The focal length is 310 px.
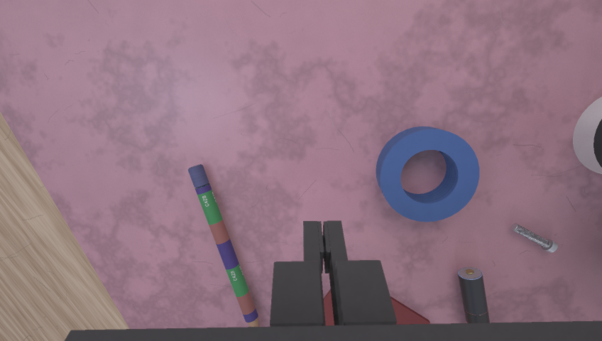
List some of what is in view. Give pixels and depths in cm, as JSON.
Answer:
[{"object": "bolt", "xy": [535, 238], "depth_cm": 19.2}, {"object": "battery", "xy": [473, 295], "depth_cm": 19.6}, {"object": "pen", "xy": [223, 244], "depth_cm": 21.0}]

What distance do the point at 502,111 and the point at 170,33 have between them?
20.7 centimetres

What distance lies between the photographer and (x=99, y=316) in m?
0.25

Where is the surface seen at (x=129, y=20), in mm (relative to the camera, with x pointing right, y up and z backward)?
(-107, 93, -192)

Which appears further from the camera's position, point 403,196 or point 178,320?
point 178,320

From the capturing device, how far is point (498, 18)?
6.77 inches

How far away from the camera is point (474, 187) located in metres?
0.17

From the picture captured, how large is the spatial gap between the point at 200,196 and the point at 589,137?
23.2cm

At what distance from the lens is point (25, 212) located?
23.1cm

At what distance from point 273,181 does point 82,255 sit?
6.38 inches

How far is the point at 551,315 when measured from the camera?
0.21 m

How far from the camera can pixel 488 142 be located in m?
0.19

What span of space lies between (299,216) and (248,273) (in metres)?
0.06

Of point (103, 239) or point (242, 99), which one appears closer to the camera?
point (242, 99)

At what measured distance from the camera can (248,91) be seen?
0.638ft

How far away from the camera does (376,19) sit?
0.584 ft

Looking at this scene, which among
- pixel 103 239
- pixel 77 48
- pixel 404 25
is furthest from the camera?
pixel 103 239

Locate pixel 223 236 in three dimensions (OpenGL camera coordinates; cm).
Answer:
(-5.3, -4.5, -21.0)
